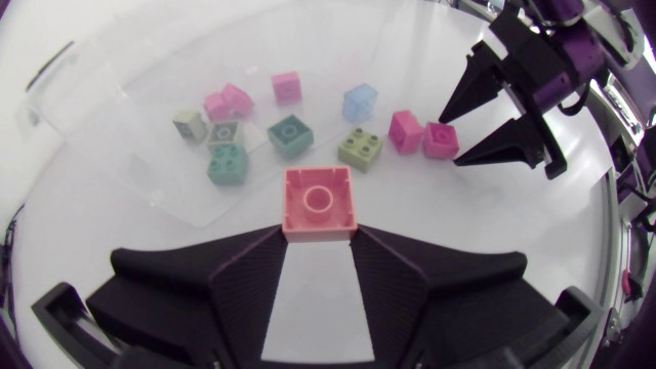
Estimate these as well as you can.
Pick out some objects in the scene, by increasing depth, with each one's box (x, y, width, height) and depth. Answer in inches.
pink toy block: [283, 166, 74, 76], 4.3 in
gray green toy block: [207, 145, 41, 41], 7.8 in
pink toy block: [388, 111, 36, 44], 7.8 in
gray green toy block: [338, 127, 44, 45], 7.8 in
pink toy block: [423, 122, 36, 37], 8.1 in
gray green toy block: [268, 115, 46, 44], 8.3 in
gray green toy block: [173, 111, 34, 30], 8.7 in
gray green toy block: [207, 120, 36, 32], 8.7 in
light blue toy block: [342, 84, 35, 39], 8.9 in
pink toy block: [204, 92, 27, 29], 9.1 in
pink toy block: [221, 83, 33, 34], 9.7 in
pink toy block: [272, 72, 29, 32], 10.0 in
clear plastic container: [24, 0, 343, 227], 12.8 in

